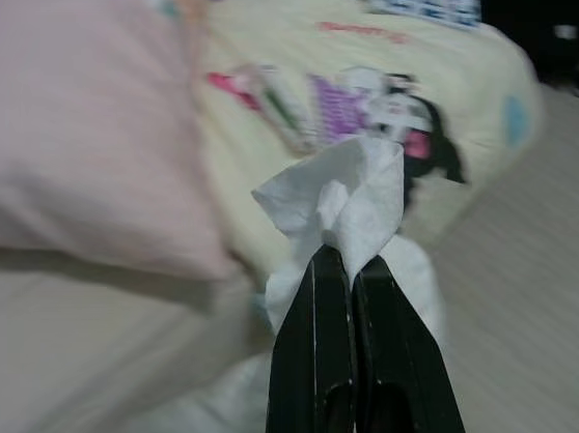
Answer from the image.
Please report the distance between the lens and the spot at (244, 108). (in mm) 509
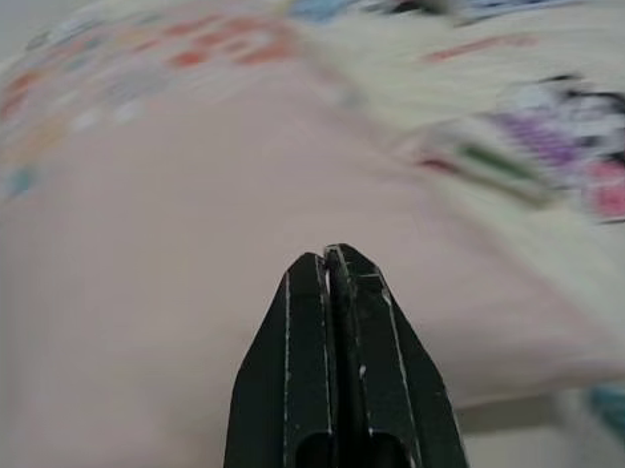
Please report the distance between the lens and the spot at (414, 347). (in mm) 80
